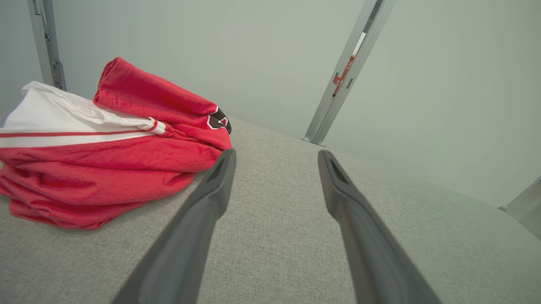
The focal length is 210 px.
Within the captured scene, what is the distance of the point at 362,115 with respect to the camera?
0.756 m

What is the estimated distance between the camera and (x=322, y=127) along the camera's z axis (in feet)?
2.604

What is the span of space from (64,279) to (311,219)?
0.258 meters

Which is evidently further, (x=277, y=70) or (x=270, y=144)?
(x=277, y=70)

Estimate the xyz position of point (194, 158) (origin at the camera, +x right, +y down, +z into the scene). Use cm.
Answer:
(-9.5, 1.6, 25.8)

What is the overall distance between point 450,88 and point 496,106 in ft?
0.655

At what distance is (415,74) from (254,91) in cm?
54.6

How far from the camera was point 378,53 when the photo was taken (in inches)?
25.66

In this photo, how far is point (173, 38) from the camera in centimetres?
67.8

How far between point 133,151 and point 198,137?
7.7 cm

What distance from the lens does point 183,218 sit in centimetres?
6.9

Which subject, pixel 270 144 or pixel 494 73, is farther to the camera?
pixel 494 73

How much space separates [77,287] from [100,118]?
0.156 m

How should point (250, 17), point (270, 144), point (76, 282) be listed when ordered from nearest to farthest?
point (76, 282), point (270, 144), point (250, 17)

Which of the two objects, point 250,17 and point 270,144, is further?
point 250,17

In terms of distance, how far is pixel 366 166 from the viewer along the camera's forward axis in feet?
1.569

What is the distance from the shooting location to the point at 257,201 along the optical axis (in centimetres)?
28.0

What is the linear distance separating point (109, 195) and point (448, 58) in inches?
35.76

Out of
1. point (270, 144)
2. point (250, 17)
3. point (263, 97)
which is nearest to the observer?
point (270, 144)

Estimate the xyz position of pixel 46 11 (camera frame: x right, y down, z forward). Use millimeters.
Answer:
(-769, -460, 650)

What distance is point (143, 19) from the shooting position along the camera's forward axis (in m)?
0.656

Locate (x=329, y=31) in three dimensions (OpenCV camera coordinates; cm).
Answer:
(18.5, -35.4, 63.3)

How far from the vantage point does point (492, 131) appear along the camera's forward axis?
732 mm
